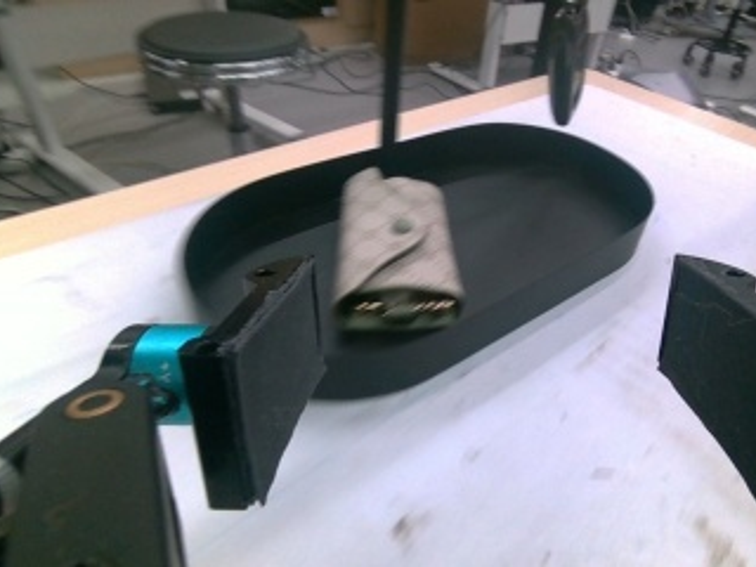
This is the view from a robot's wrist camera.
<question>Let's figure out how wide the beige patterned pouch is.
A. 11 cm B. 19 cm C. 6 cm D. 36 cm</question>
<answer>C</answer>
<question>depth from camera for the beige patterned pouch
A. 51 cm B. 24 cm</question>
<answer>B</answer>
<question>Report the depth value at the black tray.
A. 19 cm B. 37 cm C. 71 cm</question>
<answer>B</answer>
